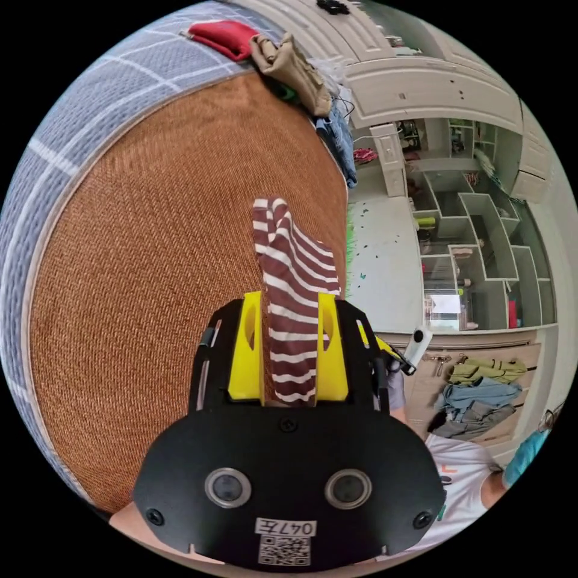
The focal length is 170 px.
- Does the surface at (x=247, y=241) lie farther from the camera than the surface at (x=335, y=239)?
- No
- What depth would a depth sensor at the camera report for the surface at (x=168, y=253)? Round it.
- 0.19 m
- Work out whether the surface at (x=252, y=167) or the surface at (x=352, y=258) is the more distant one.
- The surface at (x=352, y=258)
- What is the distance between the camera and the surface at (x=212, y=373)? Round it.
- 0.07 m
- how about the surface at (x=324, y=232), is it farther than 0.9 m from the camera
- No
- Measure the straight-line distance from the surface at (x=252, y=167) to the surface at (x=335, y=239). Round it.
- 0.52 m
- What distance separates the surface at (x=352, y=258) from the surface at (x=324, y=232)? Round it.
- 1.72 m
